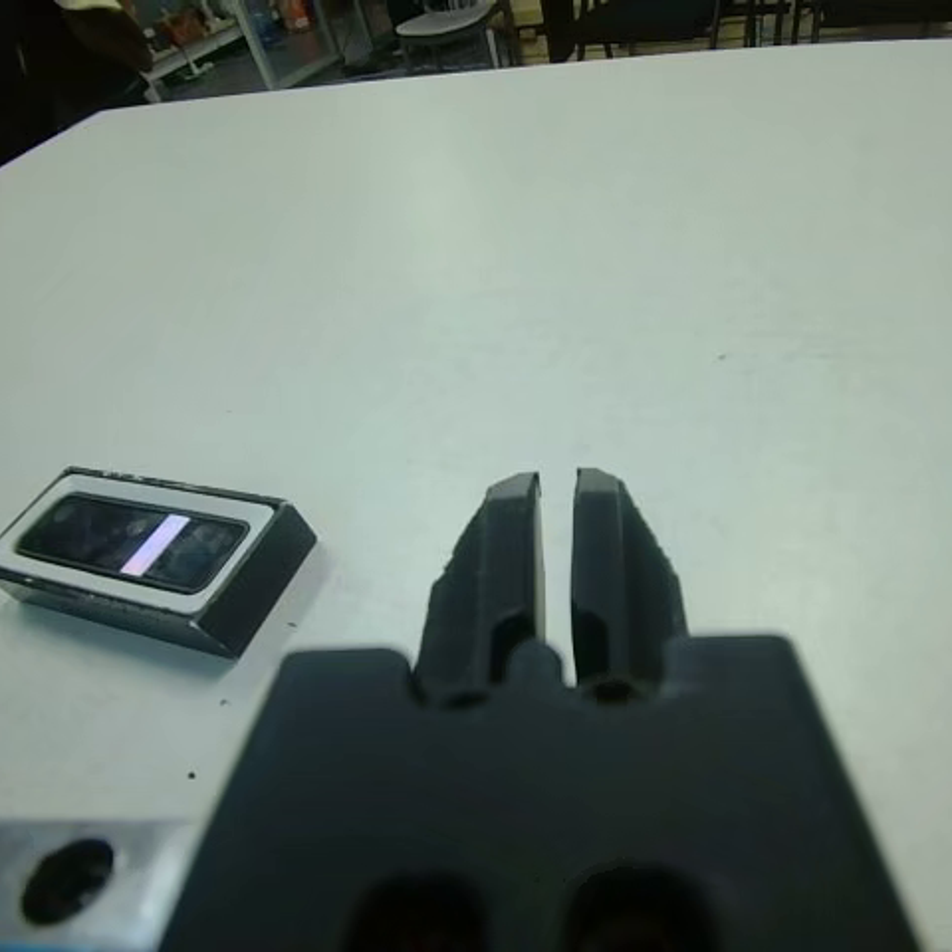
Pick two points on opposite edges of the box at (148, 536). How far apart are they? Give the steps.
Real size ≈ 5.3 cm
Endpoints: (124, 627), (164, 480)
Size in the image = sqrt((164 - 124)^2 + (627 - 480)^2) = 152 px
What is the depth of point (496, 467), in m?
0.222
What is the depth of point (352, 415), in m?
0.255
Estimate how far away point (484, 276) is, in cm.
31.4
